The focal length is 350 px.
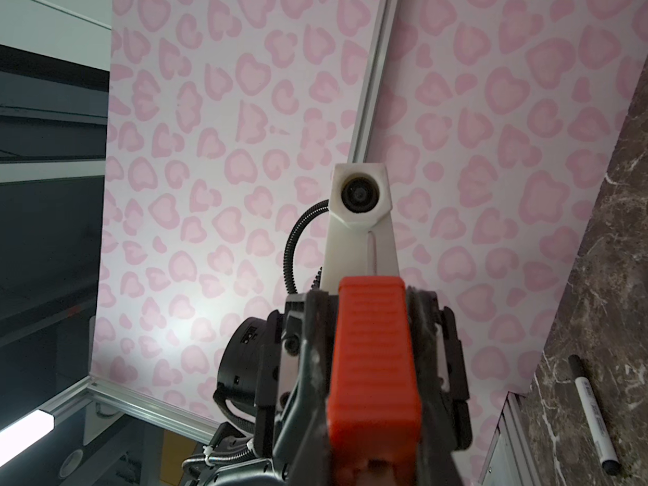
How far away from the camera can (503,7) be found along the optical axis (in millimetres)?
524

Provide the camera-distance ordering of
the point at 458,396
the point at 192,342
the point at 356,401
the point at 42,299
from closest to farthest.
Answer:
the point at 356,401 < the point at 458,396 < the point at 192,342 < the point at 42,299

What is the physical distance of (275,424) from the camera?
16.6 centimetres

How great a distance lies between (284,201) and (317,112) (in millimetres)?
177

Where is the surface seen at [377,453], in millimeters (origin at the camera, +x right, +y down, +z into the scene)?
(12, 42, 75)

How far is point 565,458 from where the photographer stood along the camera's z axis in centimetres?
42.3

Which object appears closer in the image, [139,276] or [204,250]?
[204,250]

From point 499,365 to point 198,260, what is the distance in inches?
25.94

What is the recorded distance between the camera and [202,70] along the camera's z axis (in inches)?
28.03

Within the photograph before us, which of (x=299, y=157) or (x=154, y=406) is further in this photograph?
(x=154, y=406)

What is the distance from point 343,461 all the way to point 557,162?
639 millimetres

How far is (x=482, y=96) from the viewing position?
1.850 feet

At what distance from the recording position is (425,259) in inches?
25.87

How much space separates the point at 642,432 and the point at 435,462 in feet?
1.269

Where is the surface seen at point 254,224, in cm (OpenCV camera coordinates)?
(-13.9, -3.8, 75.0)

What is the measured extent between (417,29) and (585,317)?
19.72 inches

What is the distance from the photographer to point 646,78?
0.417 meters

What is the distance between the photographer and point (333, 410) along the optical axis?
7.3 centimetres

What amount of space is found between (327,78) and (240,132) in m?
0.202

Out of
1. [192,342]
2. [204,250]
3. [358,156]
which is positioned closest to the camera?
[358,156]

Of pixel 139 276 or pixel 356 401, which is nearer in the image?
pixel 356 401

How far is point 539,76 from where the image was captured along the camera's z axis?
1.737 feet

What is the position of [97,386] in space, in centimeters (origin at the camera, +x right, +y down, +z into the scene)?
(-53.2, 31.7, 93.2)
